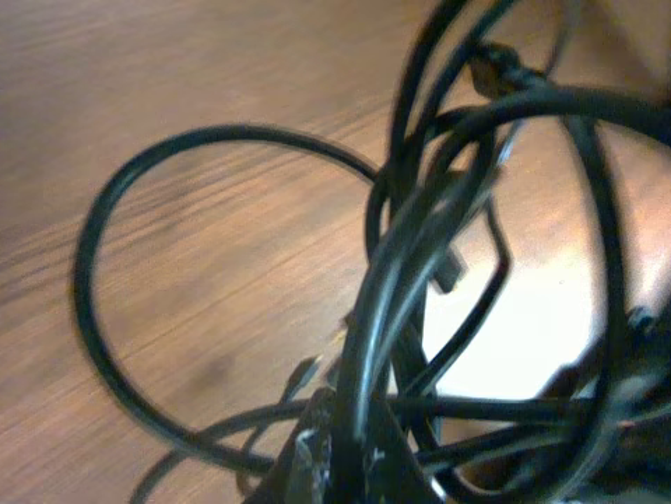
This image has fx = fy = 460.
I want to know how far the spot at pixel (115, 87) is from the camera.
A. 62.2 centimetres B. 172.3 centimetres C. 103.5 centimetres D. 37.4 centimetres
D
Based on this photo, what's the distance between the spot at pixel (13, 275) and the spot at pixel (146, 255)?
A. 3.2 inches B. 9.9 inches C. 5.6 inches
A
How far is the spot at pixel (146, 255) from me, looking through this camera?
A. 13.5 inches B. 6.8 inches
A
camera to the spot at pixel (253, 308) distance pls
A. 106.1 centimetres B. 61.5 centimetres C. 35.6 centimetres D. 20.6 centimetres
C
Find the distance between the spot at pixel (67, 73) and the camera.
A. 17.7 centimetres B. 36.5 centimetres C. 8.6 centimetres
B
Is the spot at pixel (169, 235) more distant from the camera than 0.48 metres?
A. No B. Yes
A
